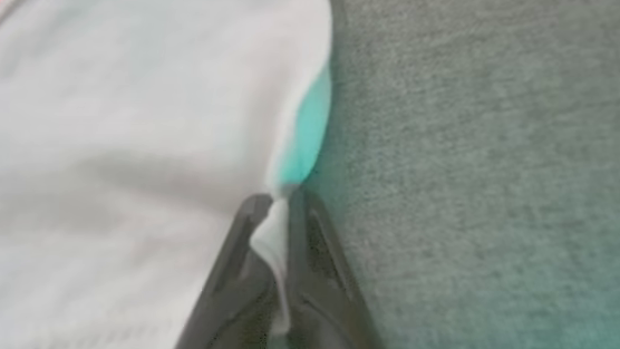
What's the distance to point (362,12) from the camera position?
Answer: 11.0 cm
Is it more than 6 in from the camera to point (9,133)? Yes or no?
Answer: no
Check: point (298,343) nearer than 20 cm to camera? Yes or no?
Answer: yes
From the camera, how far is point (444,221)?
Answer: 8.7 cm
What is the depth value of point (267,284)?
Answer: 8.0 cm
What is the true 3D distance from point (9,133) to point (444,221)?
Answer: 8.3 cm
